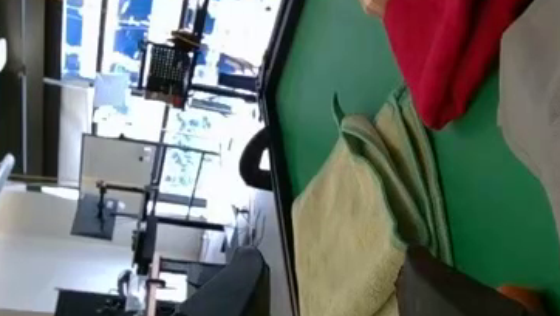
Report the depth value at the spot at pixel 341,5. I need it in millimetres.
580
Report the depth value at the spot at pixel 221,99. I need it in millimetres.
4697
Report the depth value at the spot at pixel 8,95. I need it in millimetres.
4520
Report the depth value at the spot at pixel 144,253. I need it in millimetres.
4182
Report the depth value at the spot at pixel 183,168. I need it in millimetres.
4910
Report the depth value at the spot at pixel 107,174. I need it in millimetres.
4152
